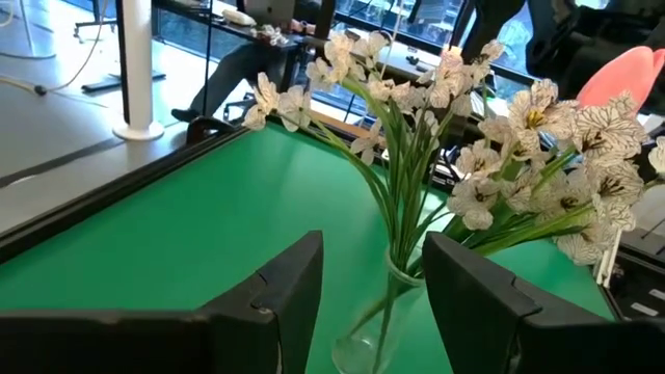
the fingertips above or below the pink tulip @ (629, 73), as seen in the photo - Below.
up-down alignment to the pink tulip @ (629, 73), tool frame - 5.3 centimeters up.
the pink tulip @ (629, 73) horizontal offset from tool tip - 16.4 centimeters right.
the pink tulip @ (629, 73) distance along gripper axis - 11.4 centimeters.
